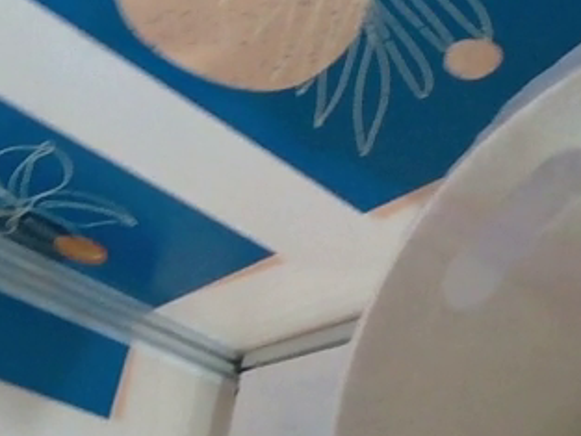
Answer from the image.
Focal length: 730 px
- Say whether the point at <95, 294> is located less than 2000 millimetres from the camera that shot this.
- yes
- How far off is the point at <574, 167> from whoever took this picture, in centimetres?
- It's roughly 30.3 centimetres from the lens.
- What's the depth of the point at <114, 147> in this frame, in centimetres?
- About 63.3 centimetres.
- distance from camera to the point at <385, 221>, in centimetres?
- The depth is 65.3 centimetres.
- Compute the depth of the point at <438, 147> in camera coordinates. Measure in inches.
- Roughly 21.9 inches.
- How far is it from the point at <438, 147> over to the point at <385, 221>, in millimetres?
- roughly 115 millimetres
